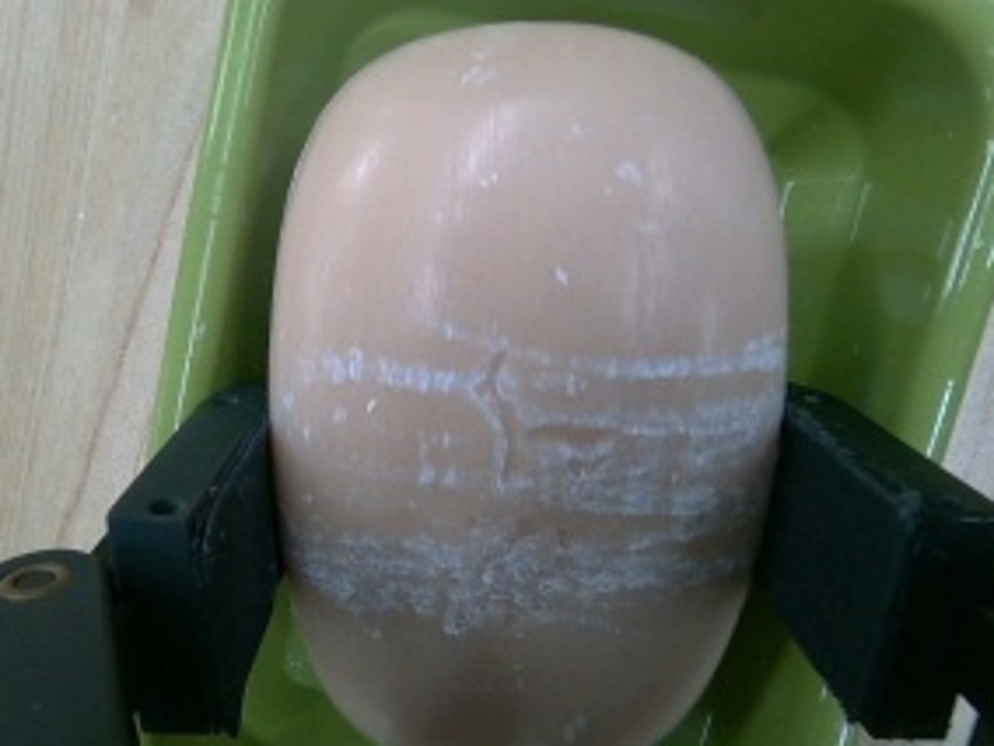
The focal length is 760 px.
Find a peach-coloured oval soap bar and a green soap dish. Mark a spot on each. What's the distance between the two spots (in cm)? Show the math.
Peach-coloured oval soap bar: at (530, 264), depth: about 6.7 cm
Green soap dish: at (981, 194), depth: about 8.2 cm
Difference across the image: about 5.2 cm
Depth difference = 8.2 - 6.7 = 1.5 cm
Straight-line distance = sqrt(difference across the image^2 + depth difference^2) = sqrt(5.2^2 + 1.5^2) = 5.4 cm
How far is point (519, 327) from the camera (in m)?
0.07
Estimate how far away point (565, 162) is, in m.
0.07
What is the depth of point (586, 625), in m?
0.07
